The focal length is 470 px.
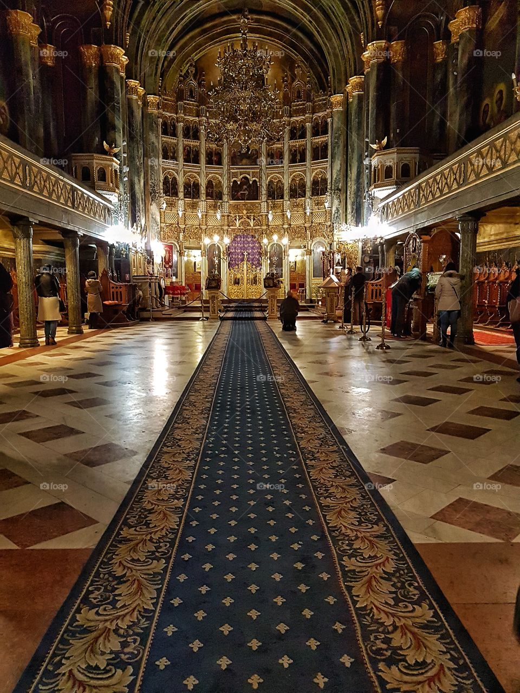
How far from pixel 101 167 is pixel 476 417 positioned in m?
16.2

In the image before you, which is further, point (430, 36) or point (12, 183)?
point (430, 36)

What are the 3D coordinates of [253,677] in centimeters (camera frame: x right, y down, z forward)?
(-2, 105, 150)

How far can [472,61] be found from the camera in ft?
40.4

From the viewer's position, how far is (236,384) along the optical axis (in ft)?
19.6

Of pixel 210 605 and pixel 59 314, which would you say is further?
pixel 59 314

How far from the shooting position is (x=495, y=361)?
7.57 metres

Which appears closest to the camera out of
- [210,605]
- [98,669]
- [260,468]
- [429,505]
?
[98,669]

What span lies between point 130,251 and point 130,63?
9238 millimetres

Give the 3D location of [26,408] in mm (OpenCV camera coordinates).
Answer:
(-2441, 649, 4938)

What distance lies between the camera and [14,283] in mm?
13344

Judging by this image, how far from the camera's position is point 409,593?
75.4 inches

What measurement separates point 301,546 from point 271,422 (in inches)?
83.0

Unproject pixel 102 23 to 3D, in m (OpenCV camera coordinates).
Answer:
(-5.74, -11.76, 17.14)

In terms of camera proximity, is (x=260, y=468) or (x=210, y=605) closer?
(x=210, y=605)

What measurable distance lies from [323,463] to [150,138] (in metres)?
25.9

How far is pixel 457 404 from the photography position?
496 centimetres

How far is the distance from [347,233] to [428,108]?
715 cm

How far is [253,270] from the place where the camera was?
3030 centimetres

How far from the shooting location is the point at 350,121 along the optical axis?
22.4 m

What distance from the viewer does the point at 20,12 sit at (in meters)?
12.3

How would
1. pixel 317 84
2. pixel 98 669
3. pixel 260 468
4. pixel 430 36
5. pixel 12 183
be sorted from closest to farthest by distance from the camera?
1. pixel 98 669
2. pixel 260 468
3. pixel 12 183
4. pixel 430 36
5. pixel 317 84

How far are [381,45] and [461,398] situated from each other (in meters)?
16.5
